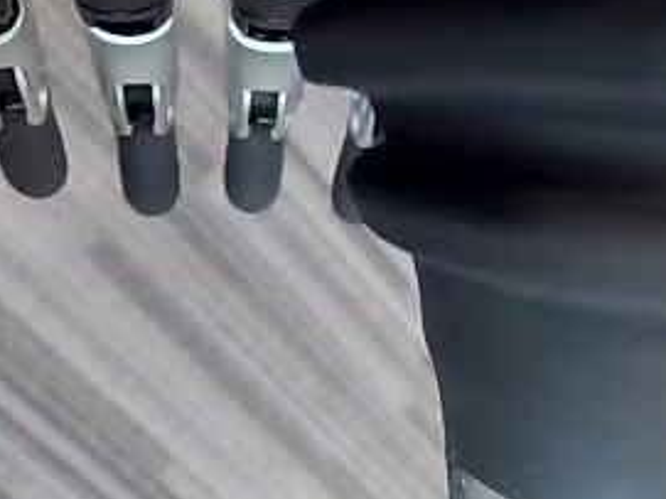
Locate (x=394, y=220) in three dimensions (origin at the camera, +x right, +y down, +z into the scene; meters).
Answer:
(0.006, -0.003, 0.078)

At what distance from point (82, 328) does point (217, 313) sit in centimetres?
11.1

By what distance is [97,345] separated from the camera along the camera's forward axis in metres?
0.56

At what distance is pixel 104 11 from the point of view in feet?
0.48

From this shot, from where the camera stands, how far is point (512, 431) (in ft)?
0.29

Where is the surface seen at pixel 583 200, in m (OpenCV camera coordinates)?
(0.021, -0.004, 0.068)

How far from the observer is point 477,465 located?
94 mm

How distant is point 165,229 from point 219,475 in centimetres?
21.2

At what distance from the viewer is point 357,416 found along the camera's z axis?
66.9cm

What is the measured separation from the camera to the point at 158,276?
0.58 m

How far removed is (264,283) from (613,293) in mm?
556

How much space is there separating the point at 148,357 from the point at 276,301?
0.12 metres

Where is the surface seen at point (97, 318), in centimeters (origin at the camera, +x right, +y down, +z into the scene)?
(-18.1, 5.2, 55.6)

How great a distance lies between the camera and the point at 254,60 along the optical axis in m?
0.17

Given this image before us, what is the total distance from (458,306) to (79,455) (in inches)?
21.08

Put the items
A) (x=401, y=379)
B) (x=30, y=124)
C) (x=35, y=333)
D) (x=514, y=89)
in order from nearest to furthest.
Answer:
(x=514, y=89), (x=30, y=124), (x=35, y=333), (x=401, y=379)

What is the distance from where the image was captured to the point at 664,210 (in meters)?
0.07

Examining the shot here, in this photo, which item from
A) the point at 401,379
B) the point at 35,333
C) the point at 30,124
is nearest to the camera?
the point at 30,124

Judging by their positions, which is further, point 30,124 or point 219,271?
point 219,271

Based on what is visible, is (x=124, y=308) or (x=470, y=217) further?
(x=124, y=308)

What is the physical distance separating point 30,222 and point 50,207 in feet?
0.06

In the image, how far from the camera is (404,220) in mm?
78

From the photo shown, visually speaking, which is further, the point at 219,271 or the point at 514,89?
the point at 219,271
